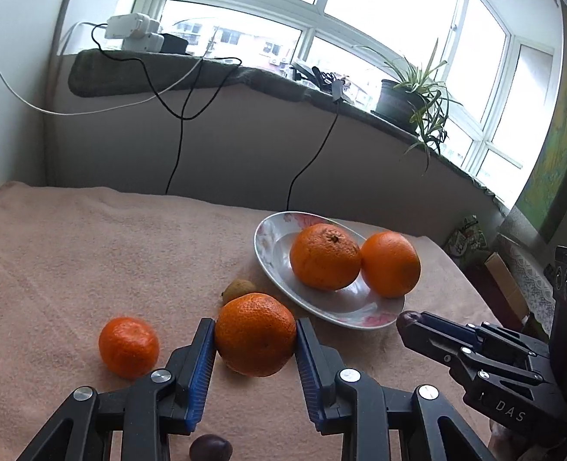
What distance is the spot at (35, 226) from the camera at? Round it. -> 19 centimetres
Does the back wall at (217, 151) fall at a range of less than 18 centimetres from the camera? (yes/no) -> No
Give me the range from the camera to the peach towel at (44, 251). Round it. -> 18 centimetres
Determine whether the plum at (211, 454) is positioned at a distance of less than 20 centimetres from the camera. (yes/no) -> Yes
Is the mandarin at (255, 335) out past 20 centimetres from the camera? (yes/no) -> No
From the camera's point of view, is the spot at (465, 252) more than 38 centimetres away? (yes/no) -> Yes
